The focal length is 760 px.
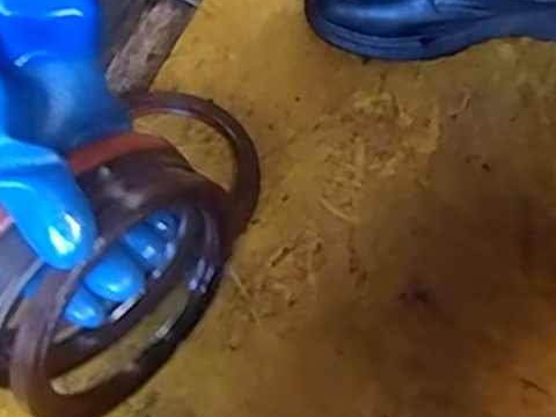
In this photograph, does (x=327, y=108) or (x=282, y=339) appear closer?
(x=282, y=339)

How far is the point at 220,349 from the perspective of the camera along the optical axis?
0.512 m

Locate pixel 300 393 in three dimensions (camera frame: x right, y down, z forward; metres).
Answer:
(0.017, 0.119, 0.495)

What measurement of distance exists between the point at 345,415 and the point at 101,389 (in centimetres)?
15.4

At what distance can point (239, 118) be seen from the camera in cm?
59.0

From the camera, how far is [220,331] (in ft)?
1.695

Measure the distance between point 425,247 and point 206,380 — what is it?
173 mm

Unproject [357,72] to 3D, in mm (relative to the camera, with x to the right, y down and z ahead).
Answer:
(65, -109, 599)

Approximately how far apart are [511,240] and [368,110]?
14.8cm

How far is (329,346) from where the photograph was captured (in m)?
0.505

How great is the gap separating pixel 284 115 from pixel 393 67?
0.315ft

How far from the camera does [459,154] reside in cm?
55.7

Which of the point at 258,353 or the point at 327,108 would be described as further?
the point at 327,108

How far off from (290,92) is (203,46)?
0.083 m

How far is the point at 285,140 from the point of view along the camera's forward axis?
0.577 metres

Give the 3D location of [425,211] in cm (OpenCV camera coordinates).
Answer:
(10.8, 0.2, 53.8)

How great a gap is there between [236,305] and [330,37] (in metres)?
0.231

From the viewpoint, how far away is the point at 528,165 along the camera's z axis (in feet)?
1.788

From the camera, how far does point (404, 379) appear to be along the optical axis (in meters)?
0.492

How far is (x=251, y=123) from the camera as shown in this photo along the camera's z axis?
58.7cm
